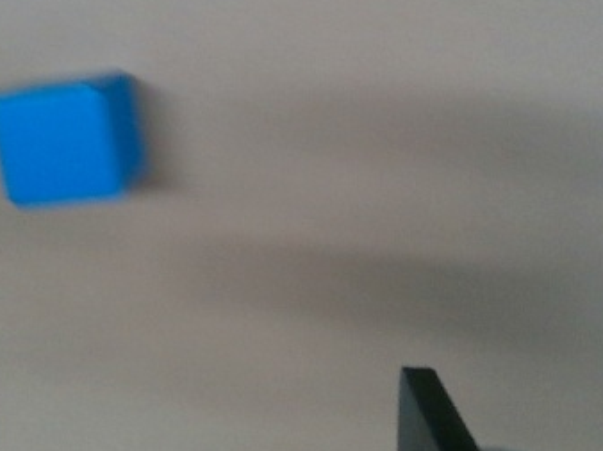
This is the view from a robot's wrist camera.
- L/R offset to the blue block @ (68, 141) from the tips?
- 64 mm left, more or less.
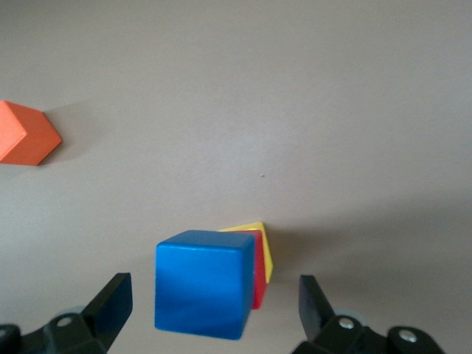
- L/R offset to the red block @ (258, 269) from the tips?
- 25 mm right, more or less.
